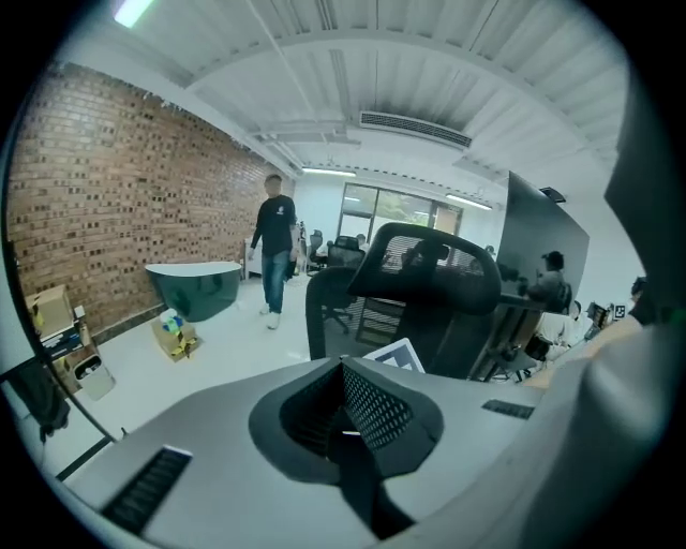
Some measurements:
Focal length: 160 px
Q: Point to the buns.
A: Not in this picture
